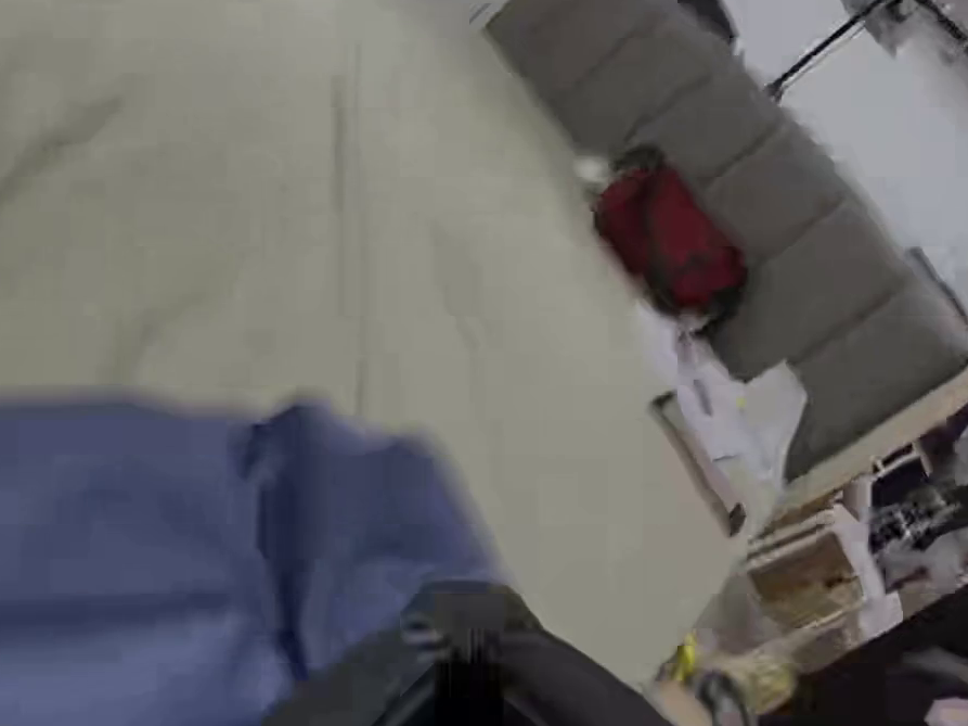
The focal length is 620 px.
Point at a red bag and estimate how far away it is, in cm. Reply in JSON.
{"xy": [668, 243], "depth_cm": 85.6}
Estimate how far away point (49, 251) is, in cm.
19.8
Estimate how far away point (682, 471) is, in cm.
54.7
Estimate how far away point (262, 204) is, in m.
0.321
